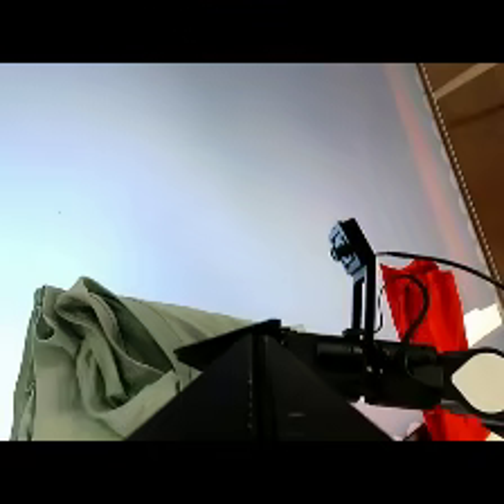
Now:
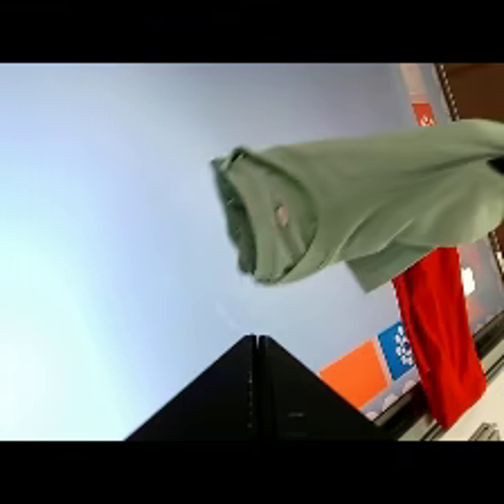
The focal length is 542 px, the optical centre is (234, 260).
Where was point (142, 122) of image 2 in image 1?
[156, 181]
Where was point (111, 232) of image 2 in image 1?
[125, 284]
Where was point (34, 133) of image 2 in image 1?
[57, 194]
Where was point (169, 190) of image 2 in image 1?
[180, 243]
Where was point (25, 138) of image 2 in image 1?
[49, 199]
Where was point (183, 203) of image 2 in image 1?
[193, 256]
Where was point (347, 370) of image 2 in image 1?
hidden
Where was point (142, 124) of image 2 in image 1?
[156, 183]
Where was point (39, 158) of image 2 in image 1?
[61, 217]
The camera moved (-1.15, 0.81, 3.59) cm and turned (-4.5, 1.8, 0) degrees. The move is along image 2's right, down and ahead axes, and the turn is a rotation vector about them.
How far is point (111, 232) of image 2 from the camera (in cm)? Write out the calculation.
Same point in image 1: (125, 284)
Lens distortion: small
Without the rotation = (125, 284) rotated by (4.5, -1.8, 0) degrees = (107, 241)
Parallax in y = 241 − 232 = 9 px, too small to triangulate
Depth ≈ 51.6 cm
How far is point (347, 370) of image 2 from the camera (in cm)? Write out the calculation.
Same point in image 1: hidden, so can't triangulate
Depth ≈ 68.0 cm
